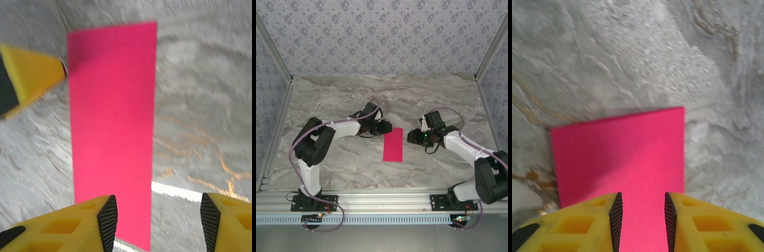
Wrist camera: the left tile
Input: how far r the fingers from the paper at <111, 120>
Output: 10.6 cm
